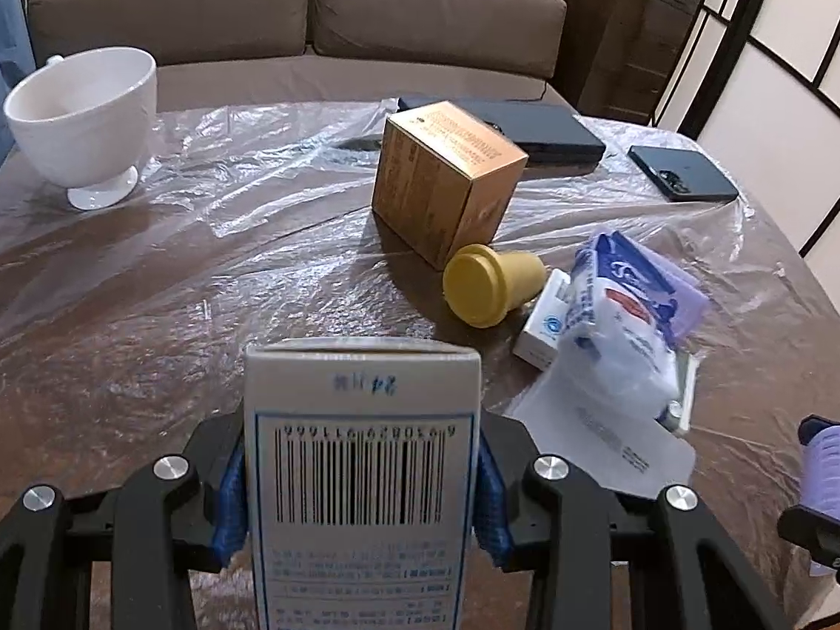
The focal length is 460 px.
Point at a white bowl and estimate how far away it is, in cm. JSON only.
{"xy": [80, 118], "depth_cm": 16.7}
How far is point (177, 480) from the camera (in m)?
0.071
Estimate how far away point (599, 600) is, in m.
0.045
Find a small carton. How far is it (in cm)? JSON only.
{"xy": [450, 174], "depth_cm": 19.0}
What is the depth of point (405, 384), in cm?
8.1
